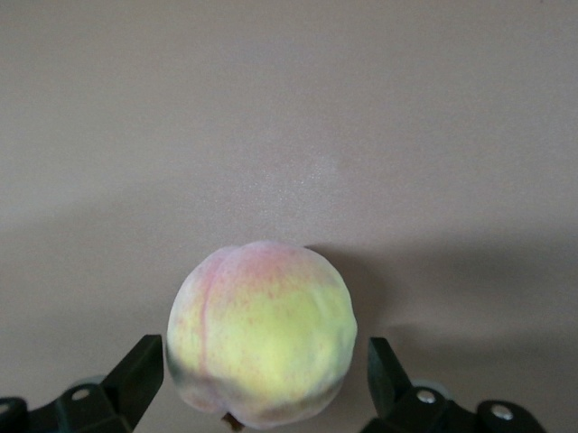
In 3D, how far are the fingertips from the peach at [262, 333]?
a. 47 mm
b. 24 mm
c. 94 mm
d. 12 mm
a
